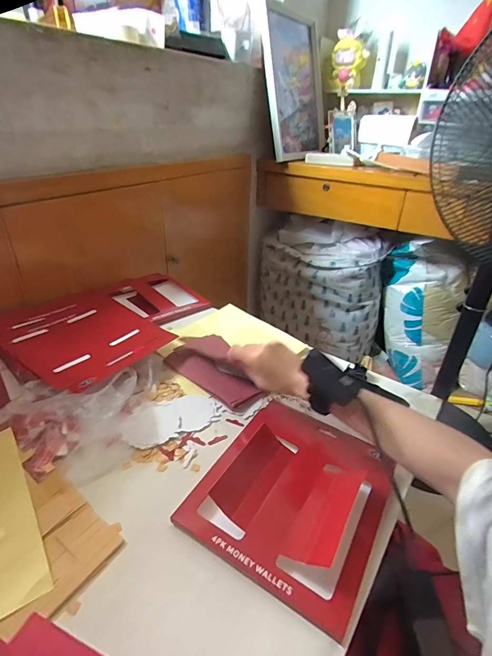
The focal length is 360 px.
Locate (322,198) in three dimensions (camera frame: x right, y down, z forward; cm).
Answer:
(27.1, -46.3, 129.6)

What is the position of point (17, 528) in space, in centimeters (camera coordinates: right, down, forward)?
(-24.1, 21.1, 38.3)

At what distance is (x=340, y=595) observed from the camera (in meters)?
0.339

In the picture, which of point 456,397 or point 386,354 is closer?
point 456,397

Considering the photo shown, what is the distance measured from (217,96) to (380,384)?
0.942 meters

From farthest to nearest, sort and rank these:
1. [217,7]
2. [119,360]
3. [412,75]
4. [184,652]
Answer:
[412,75] → [217,7] → [119,360] → [184,652]

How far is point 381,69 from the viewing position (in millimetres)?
1334

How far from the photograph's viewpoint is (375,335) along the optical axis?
1501 millimetres

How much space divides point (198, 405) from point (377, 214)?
3.199ft

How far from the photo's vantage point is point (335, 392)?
41.1 cm

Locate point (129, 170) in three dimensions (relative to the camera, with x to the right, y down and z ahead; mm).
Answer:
(-288, -389, 900)

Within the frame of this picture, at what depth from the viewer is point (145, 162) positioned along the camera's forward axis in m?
0.930

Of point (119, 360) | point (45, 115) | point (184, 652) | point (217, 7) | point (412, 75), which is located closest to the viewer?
point (184, 652)

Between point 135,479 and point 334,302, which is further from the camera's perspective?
point 334,302

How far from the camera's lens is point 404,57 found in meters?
1.321

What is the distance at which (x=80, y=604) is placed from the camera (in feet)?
1.096

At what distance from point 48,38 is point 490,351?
150.4 cm

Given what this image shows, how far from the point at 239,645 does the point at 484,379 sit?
1351 millimetres

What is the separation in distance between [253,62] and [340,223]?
0.601 metres

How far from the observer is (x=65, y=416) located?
0.491 meters

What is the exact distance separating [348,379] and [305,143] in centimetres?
133.6

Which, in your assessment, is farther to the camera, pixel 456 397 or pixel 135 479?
pixel 456 397

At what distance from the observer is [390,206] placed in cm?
116.1
